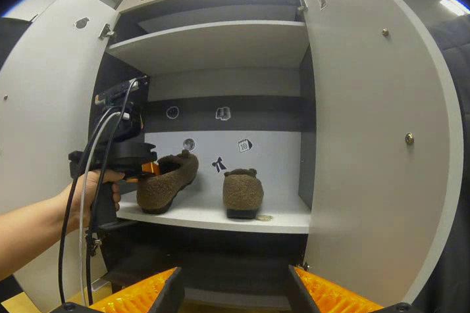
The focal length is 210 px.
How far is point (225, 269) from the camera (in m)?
0.481
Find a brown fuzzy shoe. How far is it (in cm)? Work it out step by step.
Position in the image: (243, 187)
Edges: (223, 193), (263, 193)
Size in pixels = 263 - 223 = 40 px
True size ≈ 7.4 cm
Distance from the camera = focal length · true size / size in pixels = 210 · 7.4 / 40 = 38.9 cm
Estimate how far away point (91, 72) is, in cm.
31.9
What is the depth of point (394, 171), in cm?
12.7
